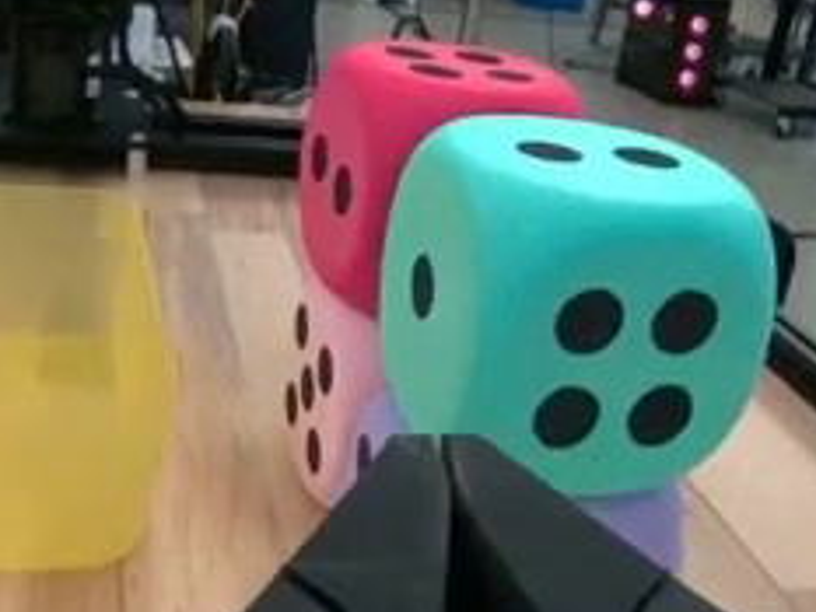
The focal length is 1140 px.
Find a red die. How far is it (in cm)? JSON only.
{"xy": [404, 85], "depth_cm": 34.5}
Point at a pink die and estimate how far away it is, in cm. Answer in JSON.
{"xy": [334, 386], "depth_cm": 37.5}
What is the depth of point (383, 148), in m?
0.345
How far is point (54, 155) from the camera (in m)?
0.718
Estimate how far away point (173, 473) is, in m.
0.421
